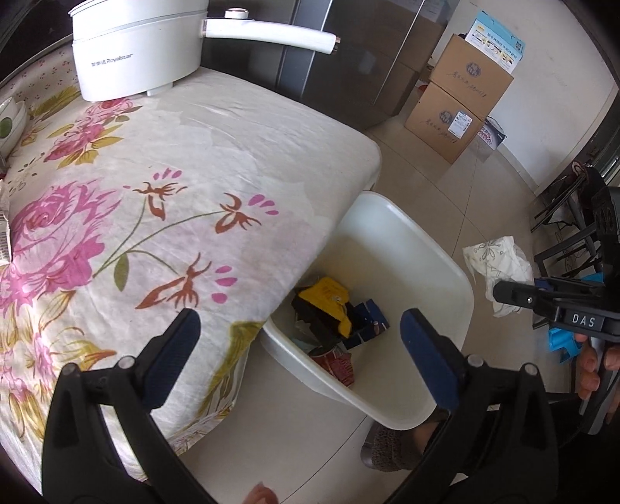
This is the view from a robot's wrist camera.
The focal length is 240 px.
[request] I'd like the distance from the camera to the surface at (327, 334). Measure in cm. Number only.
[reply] 35.0
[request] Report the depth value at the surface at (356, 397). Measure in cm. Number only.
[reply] 16.6
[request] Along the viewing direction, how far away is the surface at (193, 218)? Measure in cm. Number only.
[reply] 16.0
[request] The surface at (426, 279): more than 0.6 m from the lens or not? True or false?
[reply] false
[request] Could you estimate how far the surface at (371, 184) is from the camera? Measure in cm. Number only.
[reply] 28.2
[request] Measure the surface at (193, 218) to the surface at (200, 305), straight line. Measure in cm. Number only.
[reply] 6.5
